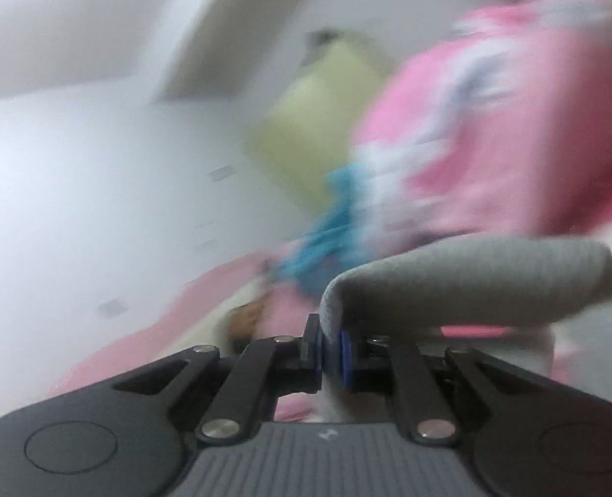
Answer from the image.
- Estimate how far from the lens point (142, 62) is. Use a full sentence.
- The camera depth at point (142, 62) is 7.7 ft.
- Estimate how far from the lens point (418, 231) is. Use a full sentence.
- The camera depth at point (418, 231) is 2.8 ft.
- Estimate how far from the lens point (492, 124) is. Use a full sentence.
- The camera depth at point (492, 124) is 1.9 ft.
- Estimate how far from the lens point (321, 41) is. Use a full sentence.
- The camera depth at point (321, 41) is 6.9 ft.
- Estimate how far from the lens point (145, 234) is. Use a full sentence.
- The camera depth at point (145, 234) is 5.6 ft.
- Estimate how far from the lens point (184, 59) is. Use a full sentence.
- The camera depth at point (184, 59) is 7.6 ft.
